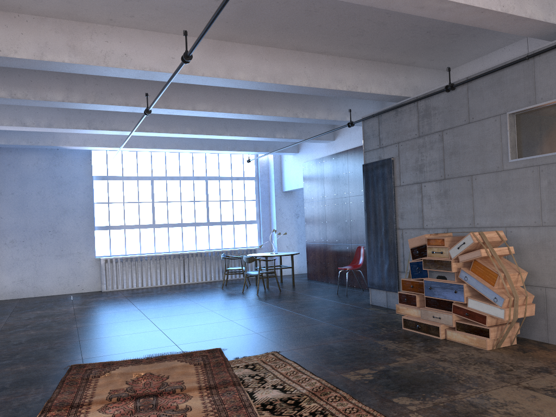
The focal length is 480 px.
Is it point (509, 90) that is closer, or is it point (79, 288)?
point (509, 90)

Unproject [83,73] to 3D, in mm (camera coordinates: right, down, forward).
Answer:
(-2660, -1804, 5941)

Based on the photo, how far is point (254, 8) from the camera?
5.51 metres

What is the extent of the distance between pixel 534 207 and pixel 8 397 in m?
5.80

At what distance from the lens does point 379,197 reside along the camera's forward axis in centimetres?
820

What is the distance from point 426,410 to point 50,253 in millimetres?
10966

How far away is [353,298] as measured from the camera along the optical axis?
9359 mm

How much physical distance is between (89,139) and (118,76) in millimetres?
5454

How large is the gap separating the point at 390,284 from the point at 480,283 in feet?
8.86

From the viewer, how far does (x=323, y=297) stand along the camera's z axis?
9.60 metres

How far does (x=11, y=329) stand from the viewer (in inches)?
303

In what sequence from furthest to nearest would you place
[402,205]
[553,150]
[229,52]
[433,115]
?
[402,205]
[433,115]
[229,52]
[553,150]

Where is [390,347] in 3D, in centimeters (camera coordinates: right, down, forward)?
(106, 149, 558)

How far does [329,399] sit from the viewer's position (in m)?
3.95

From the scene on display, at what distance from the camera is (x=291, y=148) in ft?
43.5

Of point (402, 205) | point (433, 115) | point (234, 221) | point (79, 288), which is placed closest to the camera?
point (433, 115)

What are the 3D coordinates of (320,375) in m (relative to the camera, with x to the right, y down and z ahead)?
(0.22, 1.52, 4.67)

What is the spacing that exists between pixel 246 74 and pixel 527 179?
383 cm

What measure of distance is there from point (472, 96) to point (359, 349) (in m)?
3.58

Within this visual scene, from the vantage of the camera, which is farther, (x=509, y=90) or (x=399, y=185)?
(x=399, y=185)

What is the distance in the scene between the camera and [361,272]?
10654mm

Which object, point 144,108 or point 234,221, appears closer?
point 144,108

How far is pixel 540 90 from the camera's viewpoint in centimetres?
545
